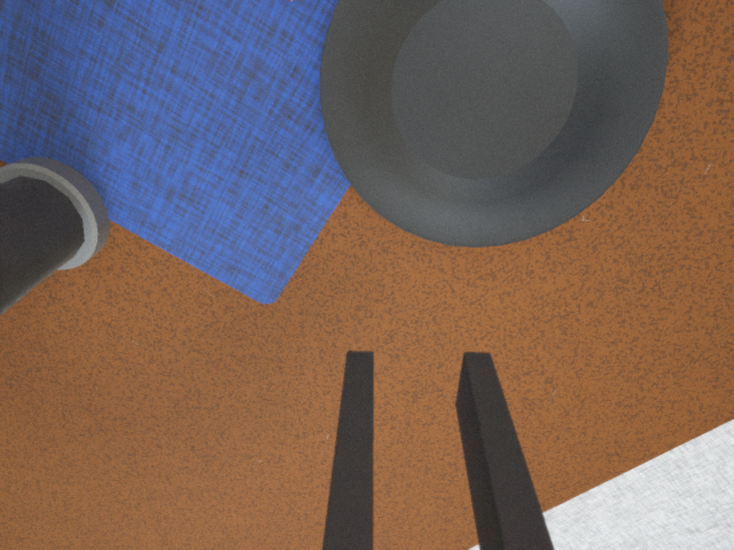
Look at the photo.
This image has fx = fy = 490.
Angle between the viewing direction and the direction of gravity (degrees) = 29
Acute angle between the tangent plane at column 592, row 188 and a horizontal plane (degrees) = 26
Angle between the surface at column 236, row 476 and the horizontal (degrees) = 0
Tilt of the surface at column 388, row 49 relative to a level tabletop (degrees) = 21
